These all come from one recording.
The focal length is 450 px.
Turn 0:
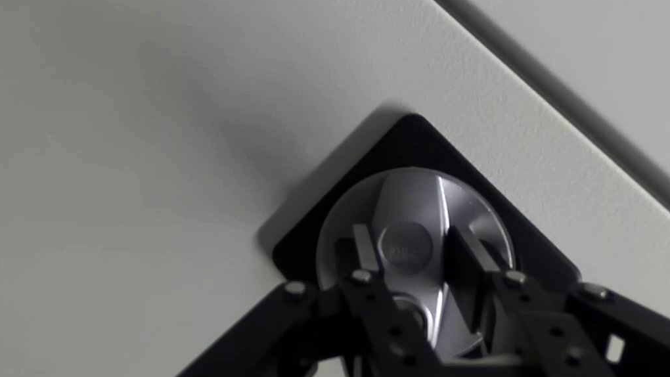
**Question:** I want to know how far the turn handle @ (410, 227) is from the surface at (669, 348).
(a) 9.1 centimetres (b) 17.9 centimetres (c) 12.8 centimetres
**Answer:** a

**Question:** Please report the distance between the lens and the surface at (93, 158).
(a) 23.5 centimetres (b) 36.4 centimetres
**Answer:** a

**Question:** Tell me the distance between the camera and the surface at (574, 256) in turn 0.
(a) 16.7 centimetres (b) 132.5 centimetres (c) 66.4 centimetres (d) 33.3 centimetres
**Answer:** a

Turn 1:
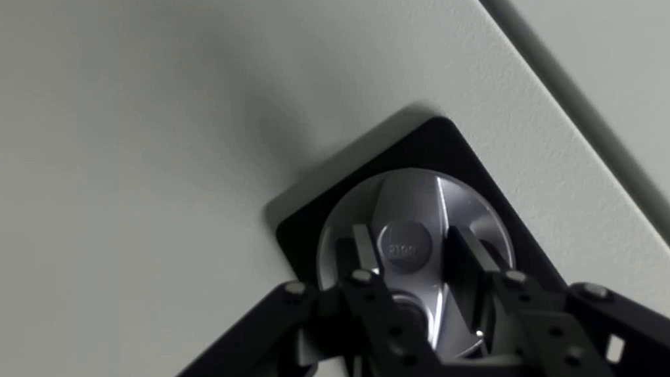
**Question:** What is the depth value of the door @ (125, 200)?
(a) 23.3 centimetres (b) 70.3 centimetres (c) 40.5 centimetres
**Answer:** a

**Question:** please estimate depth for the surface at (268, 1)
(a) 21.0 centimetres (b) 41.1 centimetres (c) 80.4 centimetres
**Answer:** a

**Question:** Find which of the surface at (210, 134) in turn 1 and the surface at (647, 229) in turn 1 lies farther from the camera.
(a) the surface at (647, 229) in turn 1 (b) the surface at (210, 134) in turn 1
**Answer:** b

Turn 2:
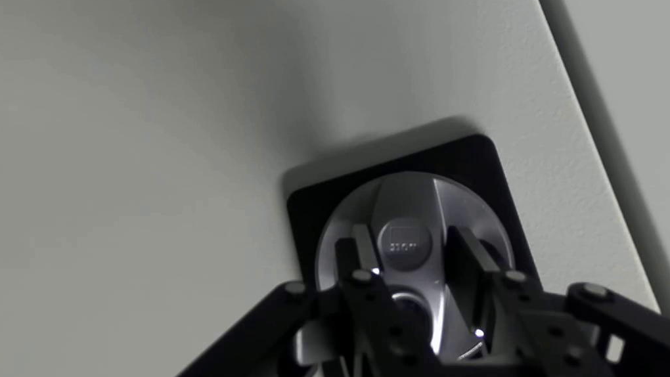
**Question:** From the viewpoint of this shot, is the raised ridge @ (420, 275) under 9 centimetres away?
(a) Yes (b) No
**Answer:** b

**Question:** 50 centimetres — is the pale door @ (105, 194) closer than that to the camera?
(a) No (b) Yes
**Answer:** b

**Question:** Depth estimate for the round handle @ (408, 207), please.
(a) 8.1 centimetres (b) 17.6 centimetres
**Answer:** b

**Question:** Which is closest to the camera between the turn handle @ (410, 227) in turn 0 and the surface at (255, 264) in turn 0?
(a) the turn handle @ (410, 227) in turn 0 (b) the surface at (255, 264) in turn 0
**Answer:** a

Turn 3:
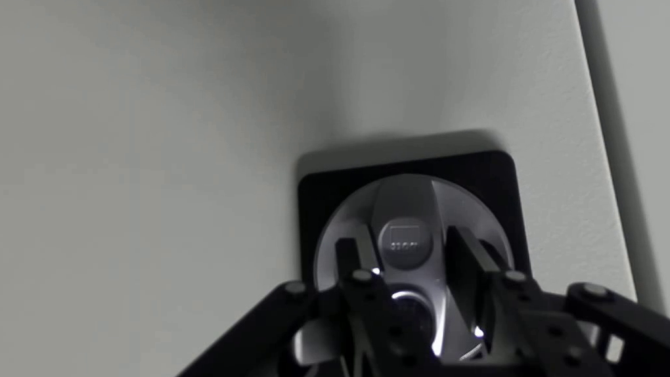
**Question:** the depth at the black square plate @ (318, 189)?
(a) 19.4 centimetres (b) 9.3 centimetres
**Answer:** a

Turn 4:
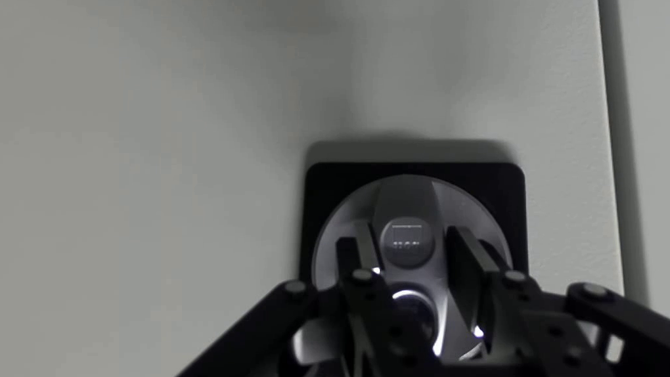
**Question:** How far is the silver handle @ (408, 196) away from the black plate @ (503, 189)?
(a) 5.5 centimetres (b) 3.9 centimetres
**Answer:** b

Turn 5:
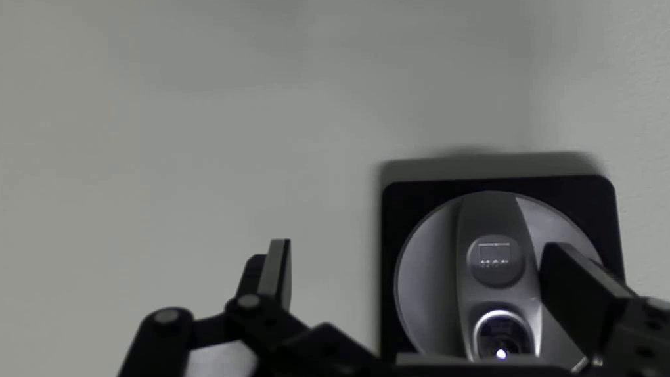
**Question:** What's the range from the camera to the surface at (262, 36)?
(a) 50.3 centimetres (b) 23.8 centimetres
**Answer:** b

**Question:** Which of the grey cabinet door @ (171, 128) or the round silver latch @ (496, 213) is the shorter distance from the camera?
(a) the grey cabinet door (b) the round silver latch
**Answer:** b

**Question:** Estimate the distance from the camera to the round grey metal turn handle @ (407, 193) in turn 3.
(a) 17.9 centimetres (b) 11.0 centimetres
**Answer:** a

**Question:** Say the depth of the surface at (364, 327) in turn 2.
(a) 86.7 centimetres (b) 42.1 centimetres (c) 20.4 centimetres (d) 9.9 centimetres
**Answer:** d

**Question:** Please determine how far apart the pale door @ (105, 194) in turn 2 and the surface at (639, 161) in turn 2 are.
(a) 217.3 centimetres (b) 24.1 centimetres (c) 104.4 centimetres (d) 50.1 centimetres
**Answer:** b

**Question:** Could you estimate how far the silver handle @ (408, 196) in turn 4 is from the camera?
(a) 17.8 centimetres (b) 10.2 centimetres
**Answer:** a

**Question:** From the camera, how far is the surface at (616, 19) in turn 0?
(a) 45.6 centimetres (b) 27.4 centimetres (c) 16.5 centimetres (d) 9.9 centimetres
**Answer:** c

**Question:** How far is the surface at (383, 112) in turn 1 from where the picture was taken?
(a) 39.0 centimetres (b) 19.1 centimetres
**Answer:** b

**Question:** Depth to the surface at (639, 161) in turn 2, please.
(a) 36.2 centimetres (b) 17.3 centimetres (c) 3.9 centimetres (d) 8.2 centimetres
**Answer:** b

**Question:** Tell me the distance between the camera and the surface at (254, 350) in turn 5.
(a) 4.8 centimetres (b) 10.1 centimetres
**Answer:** b

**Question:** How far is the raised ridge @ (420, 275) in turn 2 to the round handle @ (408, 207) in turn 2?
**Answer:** 2.7 centimetres

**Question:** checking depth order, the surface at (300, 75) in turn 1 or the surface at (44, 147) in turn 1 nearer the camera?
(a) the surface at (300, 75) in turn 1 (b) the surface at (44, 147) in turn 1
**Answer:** a

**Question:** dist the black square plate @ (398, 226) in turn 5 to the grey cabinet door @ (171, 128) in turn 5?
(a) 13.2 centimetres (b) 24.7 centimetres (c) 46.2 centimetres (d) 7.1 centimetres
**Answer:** a

